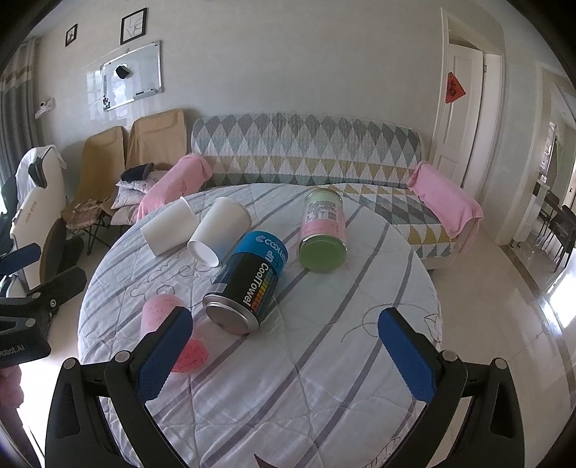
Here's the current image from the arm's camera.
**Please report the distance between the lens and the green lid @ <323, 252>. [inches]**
Approx. 11.0 in.

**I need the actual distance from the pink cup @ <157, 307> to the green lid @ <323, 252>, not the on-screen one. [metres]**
Approx. 0.205 m.

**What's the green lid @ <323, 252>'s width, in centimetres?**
Approx. 6.1 cm.

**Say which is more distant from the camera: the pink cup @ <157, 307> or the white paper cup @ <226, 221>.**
The white paper cup.

